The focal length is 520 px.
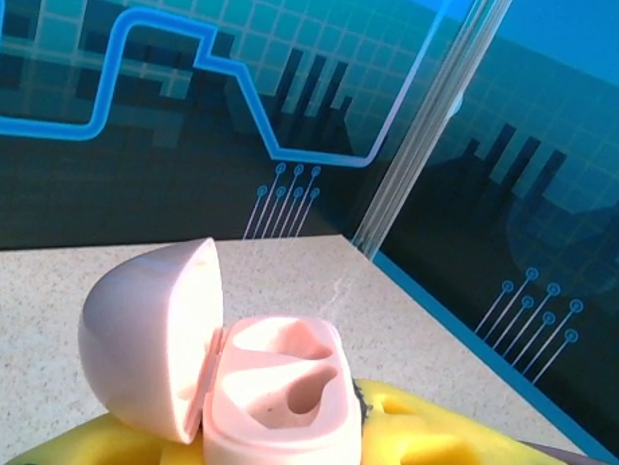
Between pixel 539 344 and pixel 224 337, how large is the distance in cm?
80.4

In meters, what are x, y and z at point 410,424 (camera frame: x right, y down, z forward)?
(0.014, 0.027, 0.077)

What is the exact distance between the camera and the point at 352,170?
87.8 centimetres

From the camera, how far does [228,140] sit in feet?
2.24

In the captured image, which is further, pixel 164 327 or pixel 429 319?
pixel 429 319

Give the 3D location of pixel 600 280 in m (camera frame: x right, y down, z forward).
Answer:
(0.394, 0.064, 0.732)

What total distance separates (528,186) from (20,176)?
68.6cm

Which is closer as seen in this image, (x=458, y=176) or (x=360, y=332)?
(x=360, y=332)

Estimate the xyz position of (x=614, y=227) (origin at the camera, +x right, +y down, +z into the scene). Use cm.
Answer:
(40.6, -0.7, 72.0)

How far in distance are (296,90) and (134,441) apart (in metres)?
0.67

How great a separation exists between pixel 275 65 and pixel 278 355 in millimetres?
626

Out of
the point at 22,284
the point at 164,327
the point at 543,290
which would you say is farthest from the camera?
the point at 543,290

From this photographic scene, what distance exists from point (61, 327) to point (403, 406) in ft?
1.66

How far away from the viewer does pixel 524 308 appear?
80.8 cm

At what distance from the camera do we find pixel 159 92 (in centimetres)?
58.0

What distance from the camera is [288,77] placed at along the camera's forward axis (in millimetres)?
683

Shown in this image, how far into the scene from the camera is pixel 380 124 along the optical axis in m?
0.85

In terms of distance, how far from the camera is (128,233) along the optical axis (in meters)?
0.66

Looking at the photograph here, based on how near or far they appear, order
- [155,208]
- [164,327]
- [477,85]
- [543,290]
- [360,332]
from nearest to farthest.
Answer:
[164,327], [155,208], [360,332], [543,290], [477,85]

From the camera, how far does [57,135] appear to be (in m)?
0.53

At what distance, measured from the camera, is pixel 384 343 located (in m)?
0.72

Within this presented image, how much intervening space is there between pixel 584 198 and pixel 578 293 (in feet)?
0.44

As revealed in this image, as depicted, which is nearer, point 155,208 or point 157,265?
point 157,265
